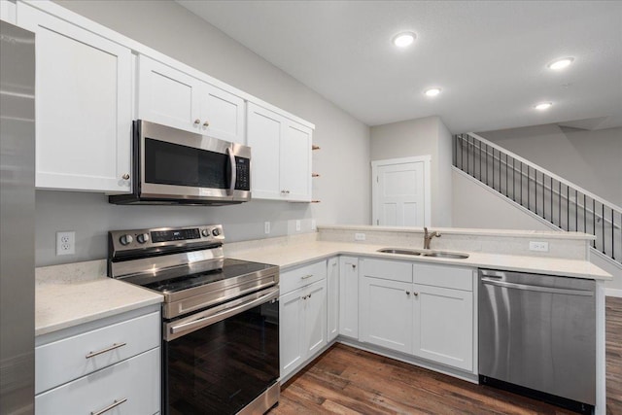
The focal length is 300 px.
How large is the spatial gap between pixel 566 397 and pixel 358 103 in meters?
3.62

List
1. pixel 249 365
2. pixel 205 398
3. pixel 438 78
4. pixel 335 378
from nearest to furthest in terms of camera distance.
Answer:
1. pixel 205 398
2. pixel 249 365
3. pixel 335 378
4. pixel 438 78

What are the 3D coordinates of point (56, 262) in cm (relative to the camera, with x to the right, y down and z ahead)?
(-132, 29, 153)

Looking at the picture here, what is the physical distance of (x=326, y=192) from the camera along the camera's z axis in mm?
3941

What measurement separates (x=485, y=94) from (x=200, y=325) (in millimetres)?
4182

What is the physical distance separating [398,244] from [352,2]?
2239mm

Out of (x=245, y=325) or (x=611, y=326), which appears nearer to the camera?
(x=245, y=325)

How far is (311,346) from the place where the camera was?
96.0 inches

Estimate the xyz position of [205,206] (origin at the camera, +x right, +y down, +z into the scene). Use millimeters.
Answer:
(-818, -8, 2293)

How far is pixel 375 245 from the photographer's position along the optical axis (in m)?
3.28

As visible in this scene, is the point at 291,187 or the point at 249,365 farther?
the point at 291,187

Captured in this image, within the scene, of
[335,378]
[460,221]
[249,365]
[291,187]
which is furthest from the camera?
[460,221]

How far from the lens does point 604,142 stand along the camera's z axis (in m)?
5.47

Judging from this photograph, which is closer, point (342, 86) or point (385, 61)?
point (385, 61)

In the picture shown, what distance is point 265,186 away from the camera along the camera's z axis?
2.48 m

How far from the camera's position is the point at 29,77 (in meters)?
0.92

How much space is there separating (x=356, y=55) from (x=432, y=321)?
2511 mm

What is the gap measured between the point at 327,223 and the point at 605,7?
3.14 metres

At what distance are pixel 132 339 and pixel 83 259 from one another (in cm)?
67

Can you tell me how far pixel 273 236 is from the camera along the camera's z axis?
3.00m

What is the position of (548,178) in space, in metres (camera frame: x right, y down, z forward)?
(4.67, -0.57, 5.81)

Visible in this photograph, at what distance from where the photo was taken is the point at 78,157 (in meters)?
1.36

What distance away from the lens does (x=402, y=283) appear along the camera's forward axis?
253cm
